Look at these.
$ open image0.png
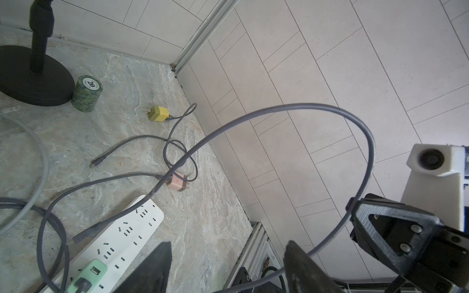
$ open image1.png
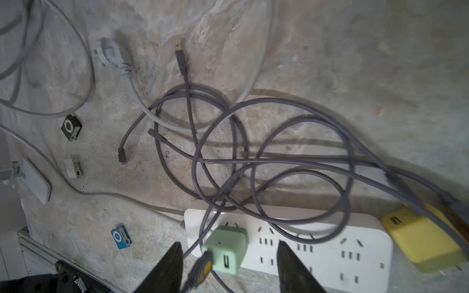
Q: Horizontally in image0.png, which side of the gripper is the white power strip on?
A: left
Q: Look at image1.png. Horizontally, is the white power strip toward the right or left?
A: right
